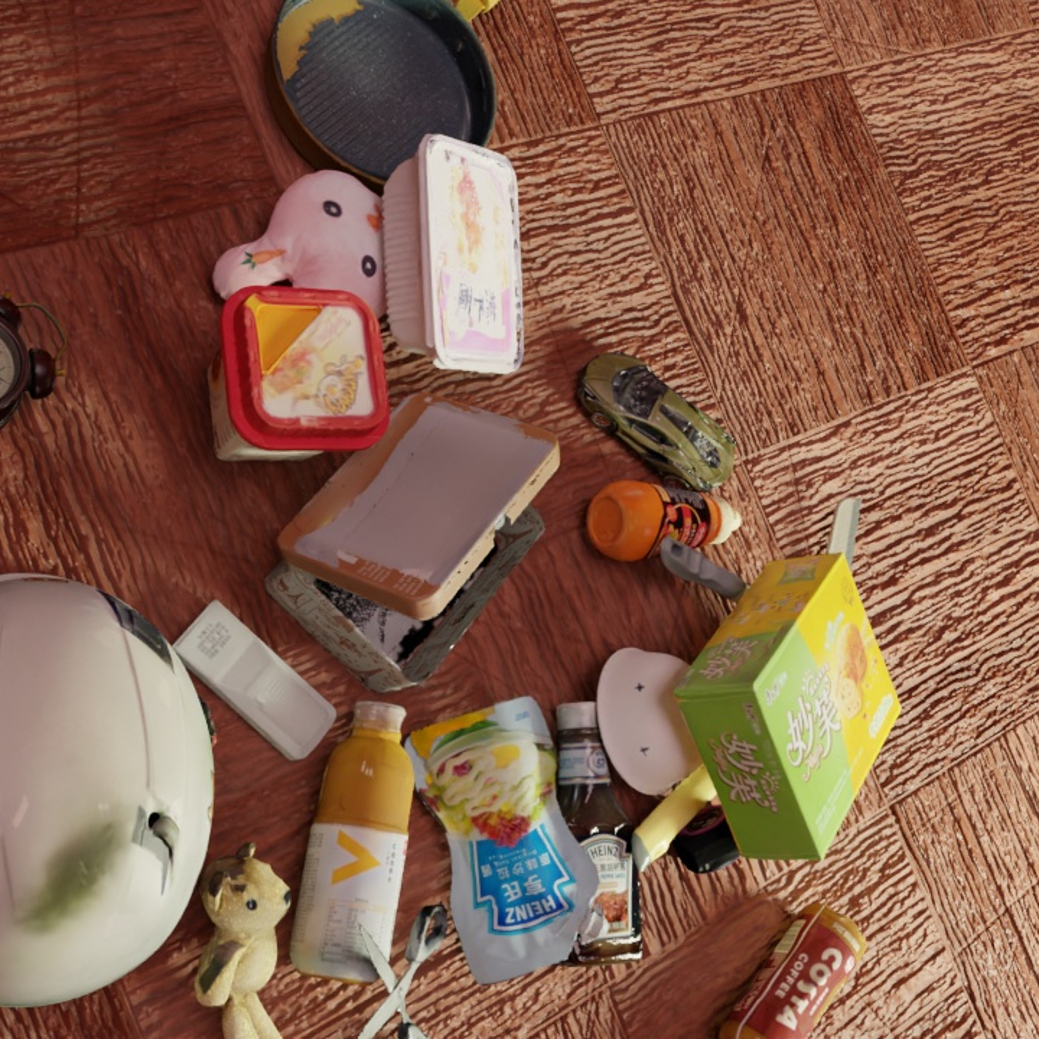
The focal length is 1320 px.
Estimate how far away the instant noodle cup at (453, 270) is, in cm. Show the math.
Opposite edges: (450, 136), (458, 371)
Physical size ~ 18.3 cm
Size in the image = sqrt((458 - 450)**2 + (371 - 136)**2) = 235 px
Depth = focal length * physical size / size in the image = 1320 * 18.3 / 235 = 102.8 cm
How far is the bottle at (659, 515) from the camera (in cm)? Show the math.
Opposite edges: (587, 538), (734, 508)
Physical size ~ 12.5 cm
Size in the image = sqrt((734 - 587)**2 + (538 - 508)**2) = 150 px
Depth = focal length * physical size / size in the image = 1320 * 12.5 / 150 = 110.0 cm
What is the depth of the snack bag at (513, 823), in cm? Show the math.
Opposite edges: (464, 715), (548, 967)
Physical size ~ 19.4 cm
Size in the image = sqrt((548 - 464)**2 + (967 - 715)**2) = 266 px
Depth = focal length * physical size / size in the image = 1320 * 19.4 / 266 = 96.3 cm
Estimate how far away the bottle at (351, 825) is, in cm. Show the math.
Opposite edges: (380, 701), (333, 979)
Physical size ~ 19.6 cm
Size in the image = sqrt((380 - 333)**2 + (979 - 701)**2) = 282 px
Depth = focal length * physical size / size in the image = 1320 * 19.6 / 282 = 91.7 cm
